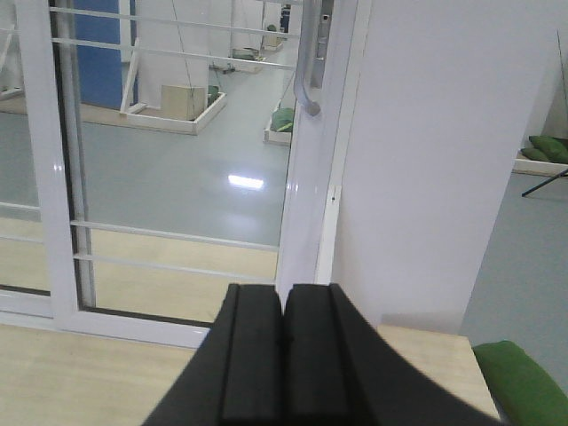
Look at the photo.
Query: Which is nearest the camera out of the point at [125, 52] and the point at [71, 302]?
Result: The point at [125, 52].
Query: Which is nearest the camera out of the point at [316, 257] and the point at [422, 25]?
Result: The point at [422, 25].
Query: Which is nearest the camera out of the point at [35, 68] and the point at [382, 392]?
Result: The point at [382, 392].
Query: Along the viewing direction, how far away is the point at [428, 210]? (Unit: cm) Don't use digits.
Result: One hundred ten centimetres.
